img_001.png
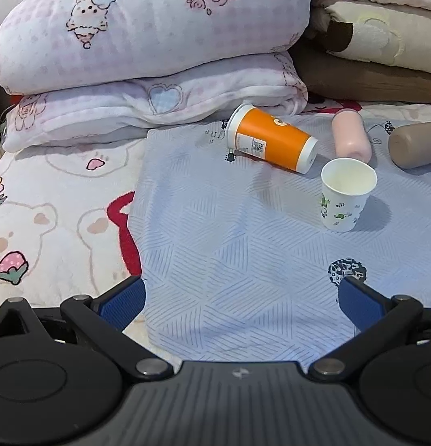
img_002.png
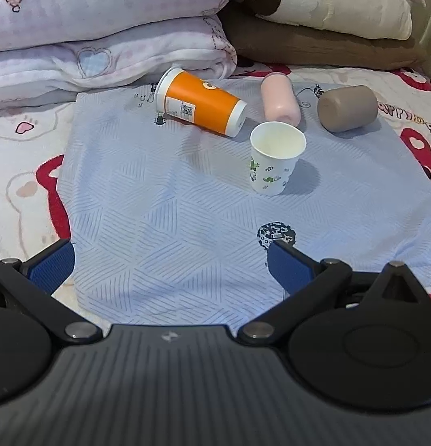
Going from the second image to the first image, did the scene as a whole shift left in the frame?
no
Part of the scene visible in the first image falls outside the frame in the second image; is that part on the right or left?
left
